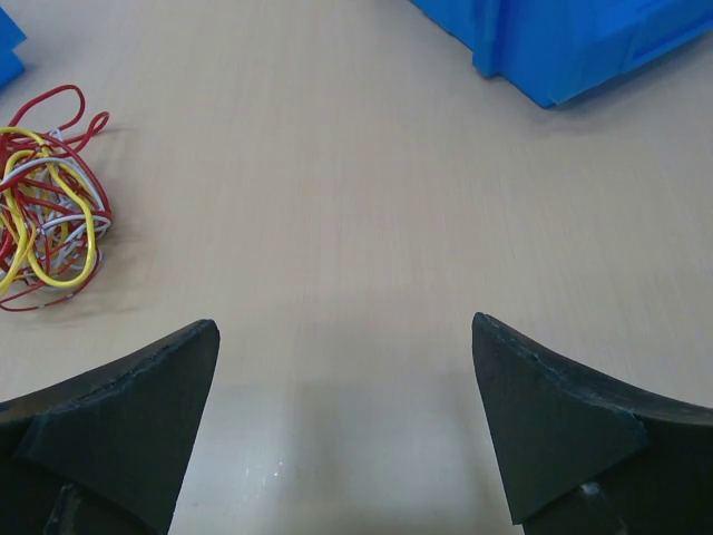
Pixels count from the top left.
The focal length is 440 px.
Input: Must the end effector translate rightward to align with the larger blue two-part bin seen at (555, 47)? Yes or no?
Output: yes
Input: After a 200 mm push forward along its pointing axis, is the end effector still shy of the larger blue two-part bin seen at (555, 47)? Yes or no?
Output: no
